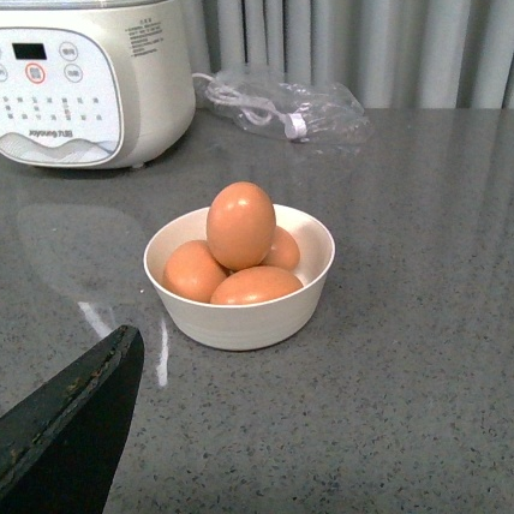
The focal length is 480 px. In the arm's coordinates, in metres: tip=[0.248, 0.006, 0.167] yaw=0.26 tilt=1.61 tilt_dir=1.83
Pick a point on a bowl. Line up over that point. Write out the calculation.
Bowl: pixel (239, 318)
Where the gripper would land: below the picture
Offset right in the picture ≈ -0.037 m
Offset up in the picture ≈ 0.128 m
Picture right, in the arm's axes = (cos(yaw), sin(yaw)) = (cos(0.26), sin(0.26)) = (0.966, 0.257)
Picture up, in the arm's axes = (-sin(yaw), cos(yaw)) = (-0.257, 0.966)
Move = offset right * picture right + offset up * picture up = -0.037 * (0.966, 0.257) + 0.128 * (-0.257, 0.966) = (-0.069, 0.114) m
Goal = tip + move = (0.248, 0.006) + (-0.069, 0.114) = (0.179, 0.120) m
Length of the move = sqrt((-0.069)^2 + 0.114^2) = 0.133 m
Lined up before the move (within 0.02 m)? 0.133 >= 0.02, so no
